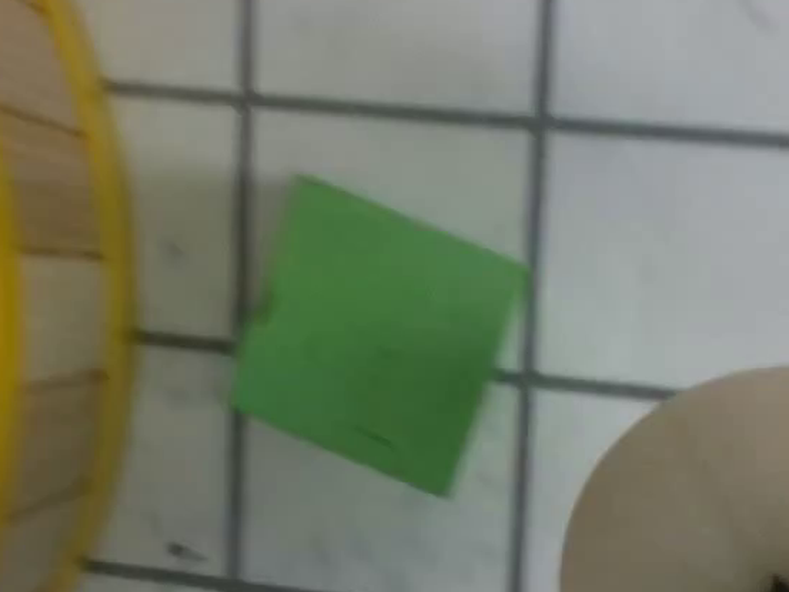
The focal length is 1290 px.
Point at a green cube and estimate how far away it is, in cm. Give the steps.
Pixel: (378, 325)
Endpoints: (332, 449), (414, 220)
Span in the image = √((414 - 332)² + (449 - 220)²) = 243 px
Actual span ≈ 3.5 cm
Depth = focal length · actual span / span in the image = 1290 · 3.5 / 243 = 18.6 cm
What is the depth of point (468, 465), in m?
0.22
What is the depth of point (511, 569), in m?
0.22
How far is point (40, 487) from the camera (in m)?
0.19
